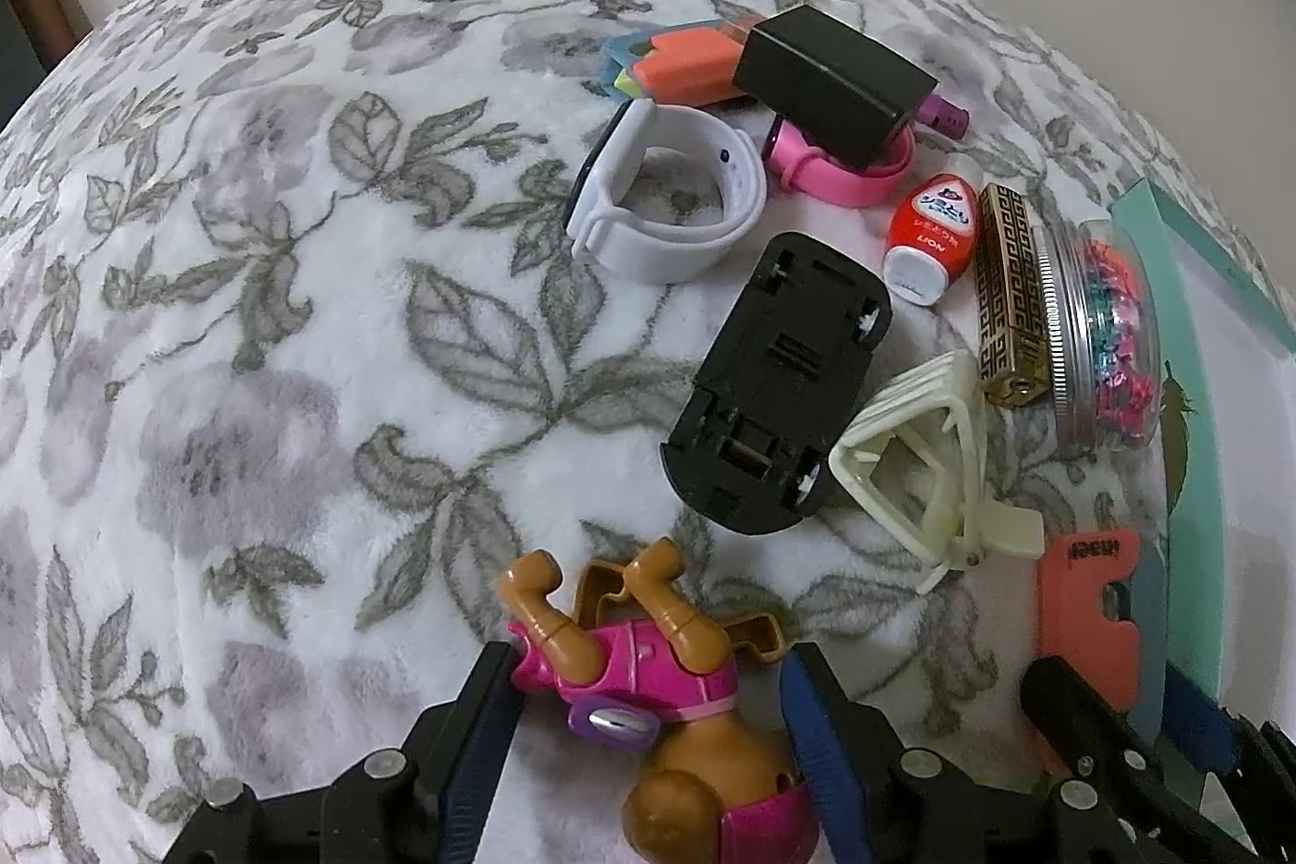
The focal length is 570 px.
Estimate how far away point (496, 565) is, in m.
0.12
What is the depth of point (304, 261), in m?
0.13
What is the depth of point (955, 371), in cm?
10.9
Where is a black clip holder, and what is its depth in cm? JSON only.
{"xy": [775, 398], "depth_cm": 11.6}
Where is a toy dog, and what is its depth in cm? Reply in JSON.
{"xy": [719, 811], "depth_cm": 9.1}
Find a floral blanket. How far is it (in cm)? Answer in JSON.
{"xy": [261, 348], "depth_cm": 12.8}
